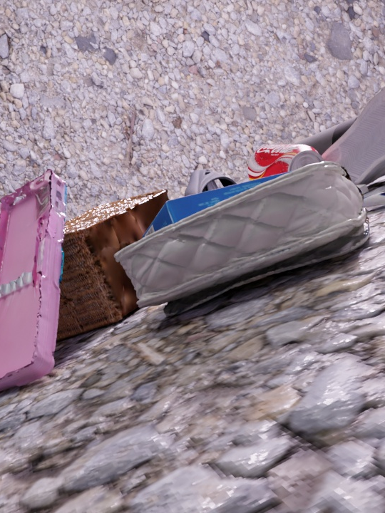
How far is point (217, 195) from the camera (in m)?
0.652
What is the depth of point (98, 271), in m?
0.698
